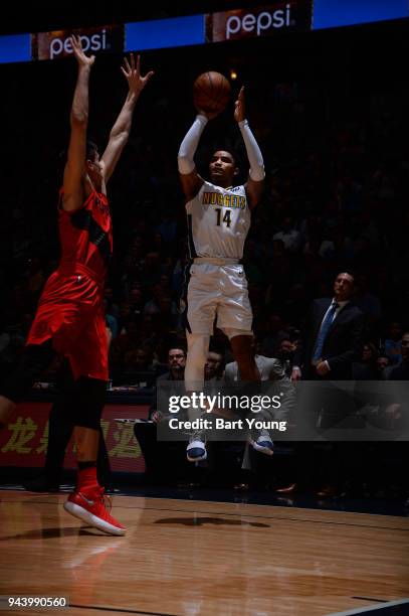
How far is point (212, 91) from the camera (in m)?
6.668
